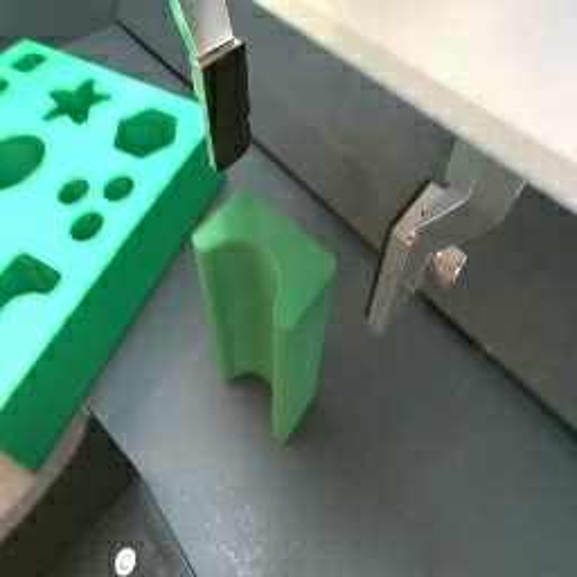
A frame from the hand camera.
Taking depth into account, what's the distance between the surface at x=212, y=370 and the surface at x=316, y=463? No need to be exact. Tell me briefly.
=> 8 centimeters
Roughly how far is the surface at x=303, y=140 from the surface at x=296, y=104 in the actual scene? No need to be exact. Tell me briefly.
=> That's roughly 3 centimeters.
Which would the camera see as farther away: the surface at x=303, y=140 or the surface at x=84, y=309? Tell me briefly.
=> The surface at x=303, y=140 is the more distant one.
